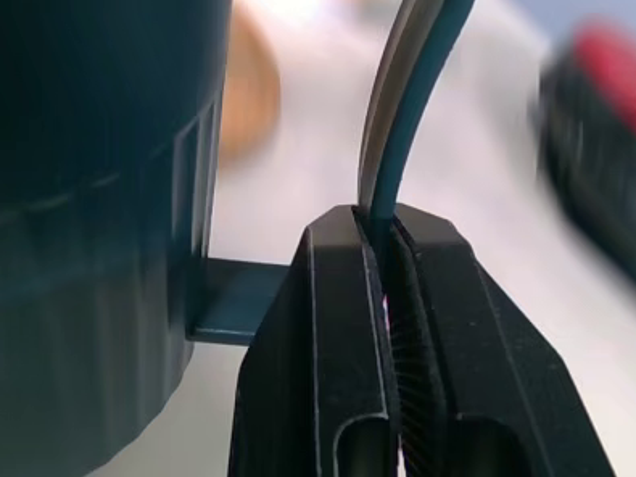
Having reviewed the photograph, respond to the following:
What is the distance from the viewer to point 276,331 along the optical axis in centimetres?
6.7

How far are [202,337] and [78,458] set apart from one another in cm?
2.5

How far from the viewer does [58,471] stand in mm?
96

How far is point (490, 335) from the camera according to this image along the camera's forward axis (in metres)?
0.066

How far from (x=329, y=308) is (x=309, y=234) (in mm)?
13

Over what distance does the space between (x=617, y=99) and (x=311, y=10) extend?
0.164 metres

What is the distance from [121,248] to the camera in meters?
0.074

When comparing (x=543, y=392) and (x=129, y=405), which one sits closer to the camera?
(x=543, y=392)

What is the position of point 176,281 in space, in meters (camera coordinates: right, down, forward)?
(-0.020, 0.006, 0.087)

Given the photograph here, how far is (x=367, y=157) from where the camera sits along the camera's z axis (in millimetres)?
85

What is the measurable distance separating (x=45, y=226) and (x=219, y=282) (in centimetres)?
4.1

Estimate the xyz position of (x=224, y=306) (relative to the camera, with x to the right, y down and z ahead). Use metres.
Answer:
(-0.015, 0.011, 0.100)

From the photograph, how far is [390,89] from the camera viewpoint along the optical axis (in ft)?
0.256

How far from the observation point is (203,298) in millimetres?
100

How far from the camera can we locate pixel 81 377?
0.270 ft

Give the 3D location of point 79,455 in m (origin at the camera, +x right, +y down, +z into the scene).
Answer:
(-0.036, 0.032, 0.095)

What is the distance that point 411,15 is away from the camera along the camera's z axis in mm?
75

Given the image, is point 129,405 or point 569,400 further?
point 129,405
